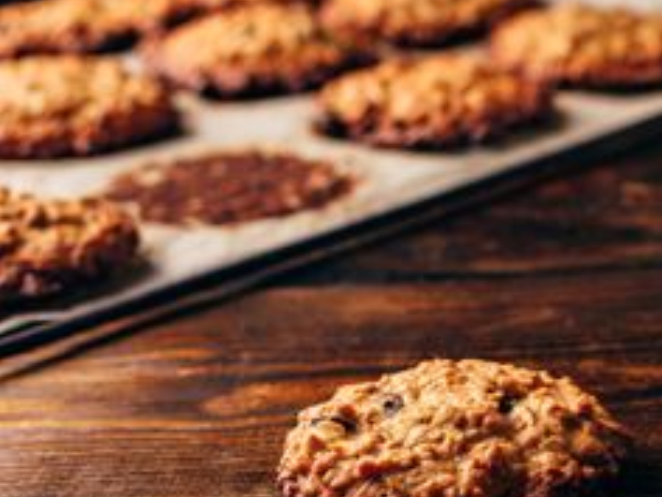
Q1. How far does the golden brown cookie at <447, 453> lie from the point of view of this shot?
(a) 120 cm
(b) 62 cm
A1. b

